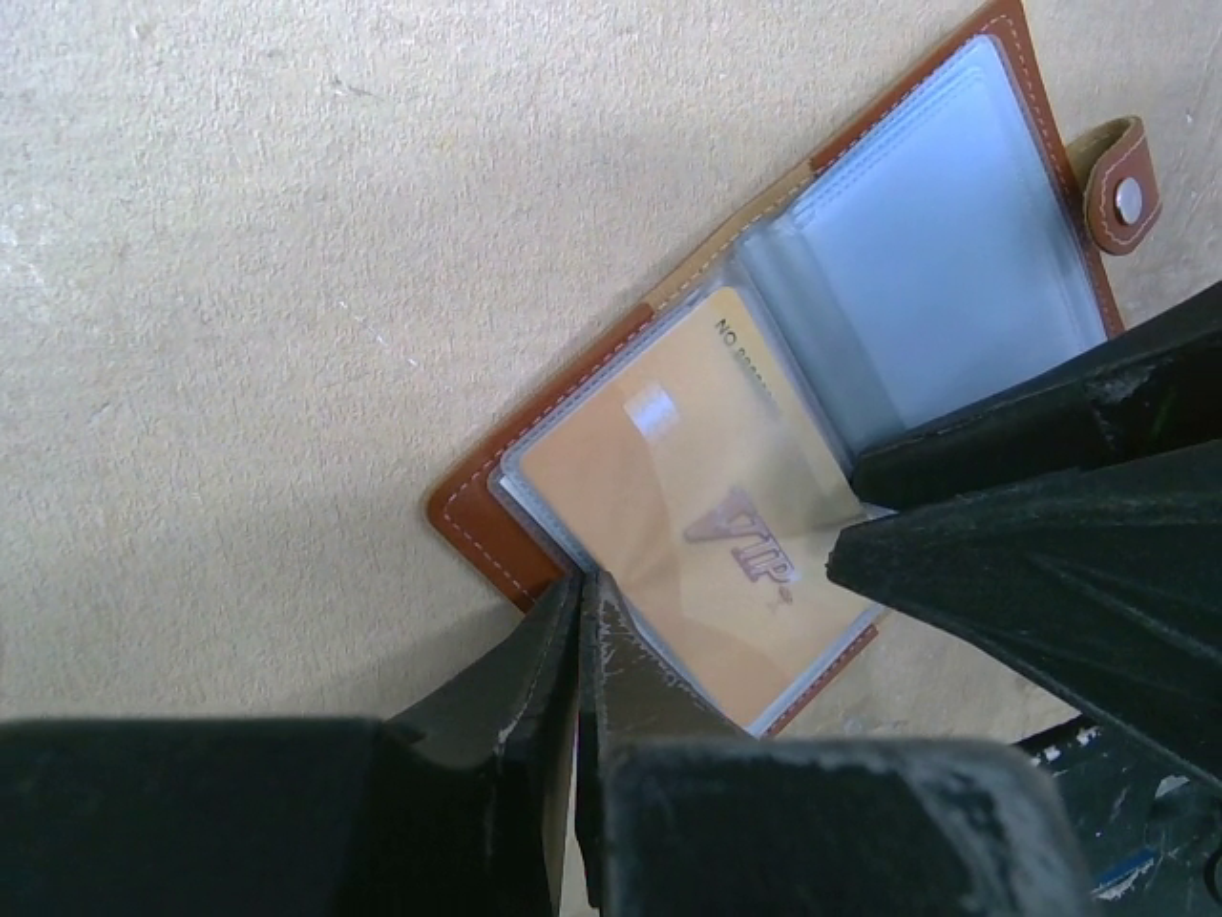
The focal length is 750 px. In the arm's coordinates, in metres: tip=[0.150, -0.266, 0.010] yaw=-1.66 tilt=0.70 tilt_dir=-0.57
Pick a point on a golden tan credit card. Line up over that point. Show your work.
Golden tan credit card: at (694, 478)
Going straight down, the gripper lands at: (570, 580)
Gap right in the image ≈ 0.024 m
Gap up in the image ≈ 0.021 m
Image right, in the arm's axes = (cos(yaw), sin(yaw)) = (cos(-1.66), sin(-1.66)) = (-0.089, -0.996)
Image up, in the arm's axes = (-sin(yaw), cos(yaw)) = (0.996, -0.089)
Move = gap right · image right + gap up · image up = 0.024 · (-0.089, -0.996) + 0.021 · (0.996, -0.089) = (0.019, -0.026) m
Goal = tip + move = (0.150, -0.266) + (0.019, -0.026) = (0.169, -0.292) m
Distance to move = √(0.019² + (-0.026)²) = 0.032 m
Lined up before the move (within 0.02 m)? 0.032 ≥ 0.02, so no
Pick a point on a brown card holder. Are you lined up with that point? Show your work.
Brown card holder: at (1096, 172)
Going straight down, the gripper lands at: (570, 580)
Gap right in the image ≈ 0.115 m
Gap up in the image ≈ 0.084 m
Image right, in the arm's axes = (cos(yaw), sin(yaw)) = (cos(-1.66), sin(-1.66)) = (-0.089, -0.996)
Image up, in the arm's axes = (-sin(yaw), cos(yaw)) = (0.996, -0.089)
Move = gap right · image right + gap up · image up = 0.115 · (-0.089, -0.996) + 0.084 · (0.996, -0.089) = (0.073, -0.122) m
Goal = tip + move = (0.150, -0.266) + (0.073, -0.122) = (0.223, -0.388) m
Distance to move = √(0.073² + (-0.122)²) = 0.142 m
Lined up (within 0.02 m)? 0.142 ≥ 0.02, so no
